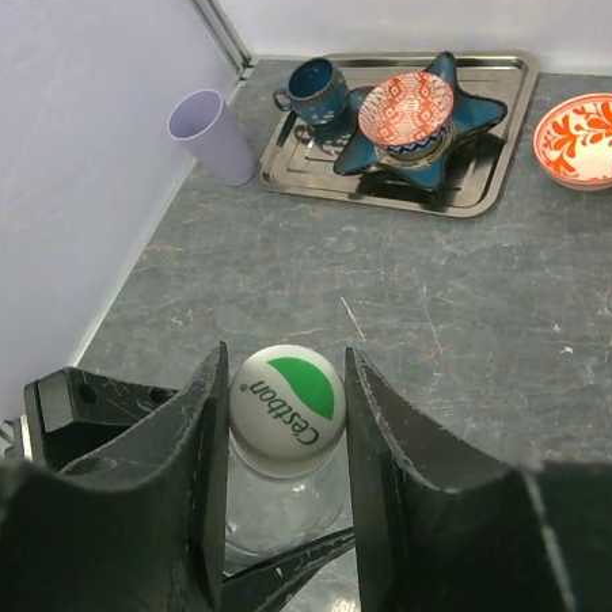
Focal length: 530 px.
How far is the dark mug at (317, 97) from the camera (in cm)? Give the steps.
True span ≈ 9.1 cm
Edges: (293, 73), (337, 117)
Apparent span = √((337 - 293)² + (117 - 73)²) = 62 px
Distance = focal length · true span / apparent span = 530 · 9.1 / 62 = 77.8 cm
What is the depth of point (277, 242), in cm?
72.6
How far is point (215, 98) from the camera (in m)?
0.719
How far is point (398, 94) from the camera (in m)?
0.691
